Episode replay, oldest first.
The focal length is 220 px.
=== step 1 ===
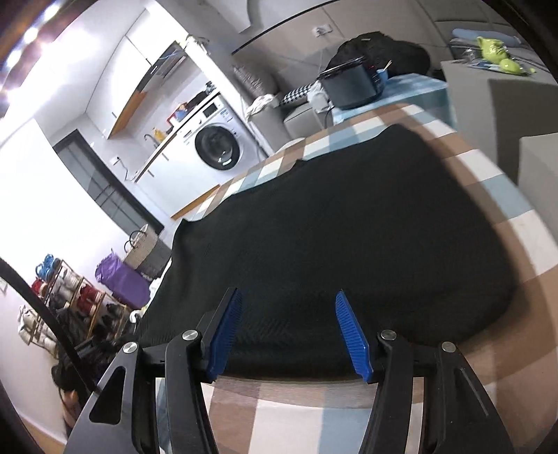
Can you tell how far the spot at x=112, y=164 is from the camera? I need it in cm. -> 215.6 cm
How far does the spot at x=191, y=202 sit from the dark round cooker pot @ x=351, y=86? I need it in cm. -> 246.6 cm
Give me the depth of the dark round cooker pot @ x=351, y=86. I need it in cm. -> 74.1 cm
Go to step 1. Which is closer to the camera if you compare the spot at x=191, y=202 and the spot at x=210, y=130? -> the spot at x=210, y=130
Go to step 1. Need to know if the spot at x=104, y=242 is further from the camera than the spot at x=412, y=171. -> yes
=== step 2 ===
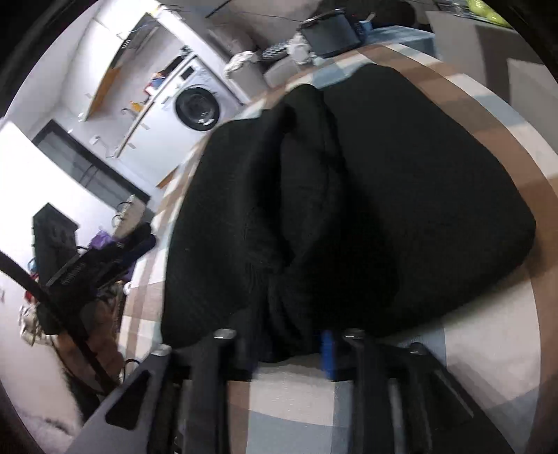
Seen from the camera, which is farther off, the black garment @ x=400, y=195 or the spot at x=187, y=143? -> the spot at x=187, y=143
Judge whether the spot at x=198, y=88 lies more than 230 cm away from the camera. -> no
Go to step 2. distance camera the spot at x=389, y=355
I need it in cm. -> 6.4 cm
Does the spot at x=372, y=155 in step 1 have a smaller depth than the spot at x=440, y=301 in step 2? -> no
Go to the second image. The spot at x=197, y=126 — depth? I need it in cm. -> 176.0 cm
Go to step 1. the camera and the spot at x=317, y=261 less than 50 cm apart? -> yes
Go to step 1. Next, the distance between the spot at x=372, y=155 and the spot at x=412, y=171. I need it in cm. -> 8.1 cm
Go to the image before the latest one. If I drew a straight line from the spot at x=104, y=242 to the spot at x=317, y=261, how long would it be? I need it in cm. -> 210.6 cm
